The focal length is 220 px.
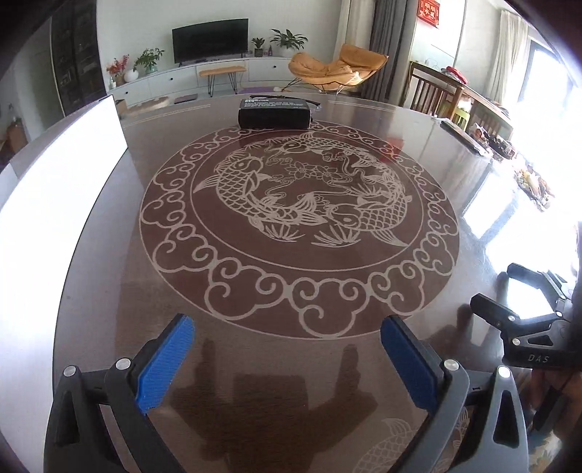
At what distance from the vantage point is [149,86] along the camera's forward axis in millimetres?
1617

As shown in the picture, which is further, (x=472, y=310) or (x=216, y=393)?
(x=472, y=310)

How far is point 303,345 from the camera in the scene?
12.4 cm

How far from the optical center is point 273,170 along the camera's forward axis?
22.0 centimetres

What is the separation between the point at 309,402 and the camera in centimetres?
10.4

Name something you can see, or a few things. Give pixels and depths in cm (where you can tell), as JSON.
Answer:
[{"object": "sorting box", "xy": [54, 189]}, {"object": "dark glossy table", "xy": [418, 174], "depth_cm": 24.9}, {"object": "black rectangular case", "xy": [273, 112], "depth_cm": 26.1}]

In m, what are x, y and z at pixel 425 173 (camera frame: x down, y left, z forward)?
(-0.108, -0.195, 0.254)

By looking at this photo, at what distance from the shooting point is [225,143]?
253 mm

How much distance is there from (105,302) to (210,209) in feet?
0.381

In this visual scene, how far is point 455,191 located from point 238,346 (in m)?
0.324

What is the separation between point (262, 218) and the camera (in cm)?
18.0

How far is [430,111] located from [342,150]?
2172mm

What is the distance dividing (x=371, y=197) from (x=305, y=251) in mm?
99

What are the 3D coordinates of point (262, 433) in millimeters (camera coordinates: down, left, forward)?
(98, 12, 91)

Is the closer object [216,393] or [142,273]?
[216,393]

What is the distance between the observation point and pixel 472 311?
138 millimetres

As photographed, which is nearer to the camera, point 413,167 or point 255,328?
point 255,328

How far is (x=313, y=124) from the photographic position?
0.998 ft
